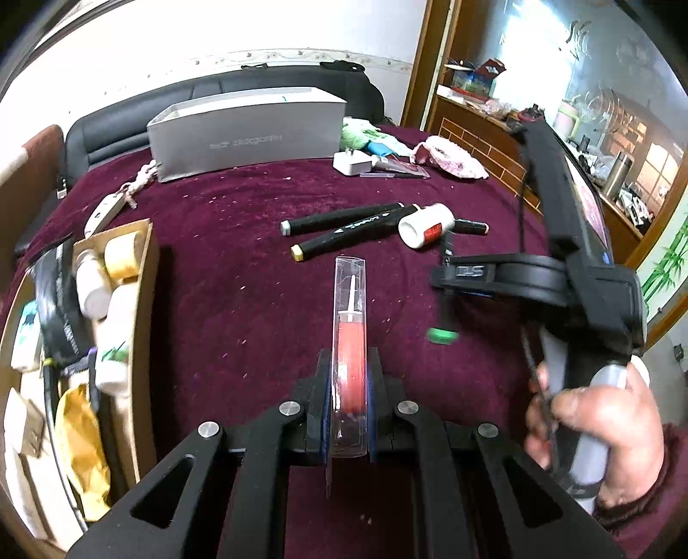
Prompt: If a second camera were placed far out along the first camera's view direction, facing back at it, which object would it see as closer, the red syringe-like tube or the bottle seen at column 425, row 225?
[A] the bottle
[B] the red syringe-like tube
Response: A

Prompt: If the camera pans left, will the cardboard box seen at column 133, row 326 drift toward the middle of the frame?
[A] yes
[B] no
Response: A

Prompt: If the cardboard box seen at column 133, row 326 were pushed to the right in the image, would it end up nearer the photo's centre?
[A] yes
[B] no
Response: A

